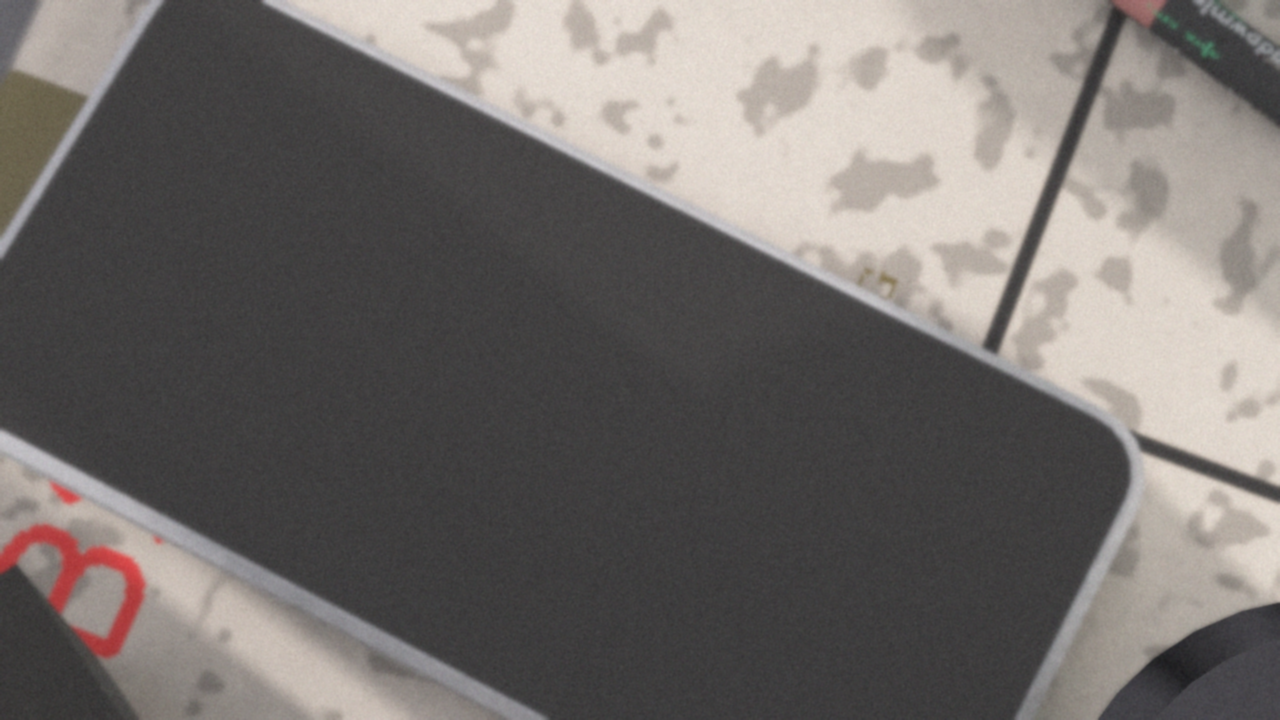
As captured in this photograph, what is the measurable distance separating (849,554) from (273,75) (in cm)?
10.3

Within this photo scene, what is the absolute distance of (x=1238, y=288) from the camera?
43.1 centimetres

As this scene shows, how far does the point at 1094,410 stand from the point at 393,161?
0.10 m

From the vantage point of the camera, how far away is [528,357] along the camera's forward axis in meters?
0.42

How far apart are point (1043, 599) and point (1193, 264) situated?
5.5cm

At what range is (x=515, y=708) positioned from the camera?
40.7 centimetres

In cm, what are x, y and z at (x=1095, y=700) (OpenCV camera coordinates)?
(6.0, 4.5, 41.4)

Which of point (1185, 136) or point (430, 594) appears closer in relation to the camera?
point (430, 594)

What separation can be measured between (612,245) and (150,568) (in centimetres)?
7.5

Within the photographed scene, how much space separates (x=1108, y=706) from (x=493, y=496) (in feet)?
0.48

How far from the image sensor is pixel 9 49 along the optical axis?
1403mm

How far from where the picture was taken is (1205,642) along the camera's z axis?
28.3cm

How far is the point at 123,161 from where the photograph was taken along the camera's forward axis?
428mm

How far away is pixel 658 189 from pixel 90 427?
83 millimetres

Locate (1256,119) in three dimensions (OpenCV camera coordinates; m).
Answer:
(0.086, -0.033, 0.438)

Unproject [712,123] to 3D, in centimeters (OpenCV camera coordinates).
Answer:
(1.0, -3.3, 43.8)

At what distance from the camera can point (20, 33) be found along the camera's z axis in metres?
1.41

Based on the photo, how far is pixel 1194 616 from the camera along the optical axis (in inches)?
16.43

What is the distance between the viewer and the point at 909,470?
41.5 centimetres
